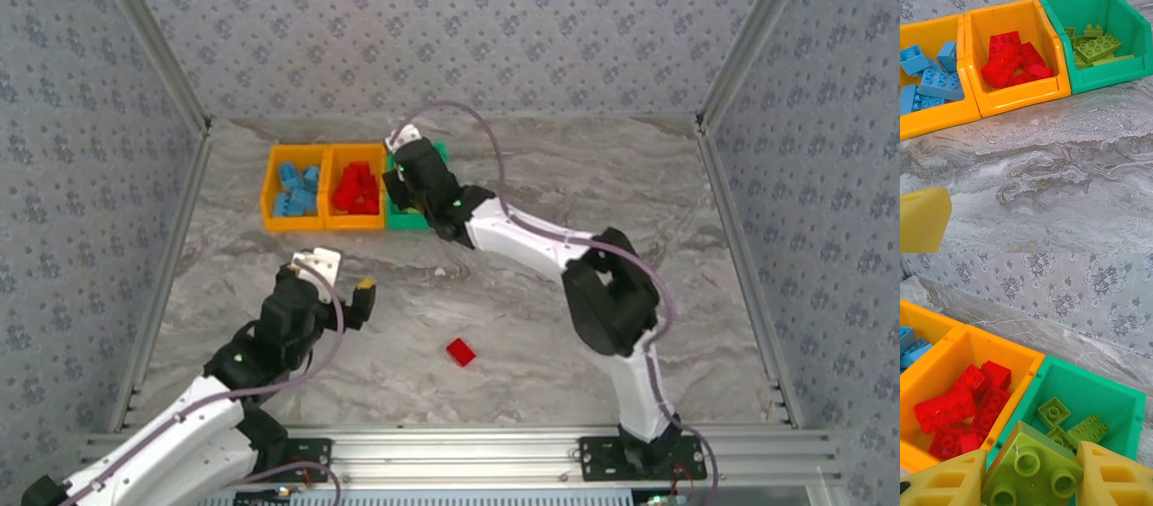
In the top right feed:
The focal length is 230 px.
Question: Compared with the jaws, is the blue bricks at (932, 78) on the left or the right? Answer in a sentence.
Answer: The blue bricks at (932, 78) is positioned to the gripper's left.

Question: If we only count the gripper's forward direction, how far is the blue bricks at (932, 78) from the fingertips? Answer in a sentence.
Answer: The blue bricks at (932, 78) lies ahead of the gripper tips, along the gripper axis, by 23.2 cm.

